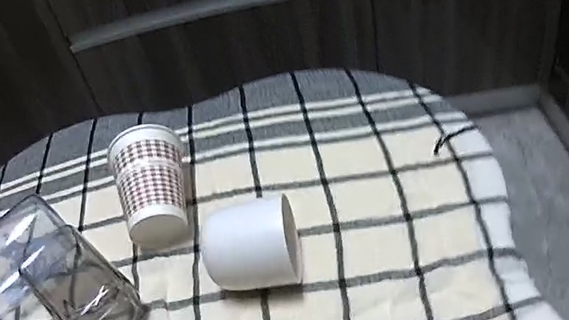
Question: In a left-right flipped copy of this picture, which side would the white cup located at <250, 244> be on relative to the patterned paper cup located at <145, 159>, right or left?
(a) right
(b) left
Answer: (b)

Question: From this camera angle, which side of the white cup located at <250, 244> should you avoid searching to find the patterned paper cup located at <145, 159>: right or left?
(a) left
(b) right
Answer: (b)

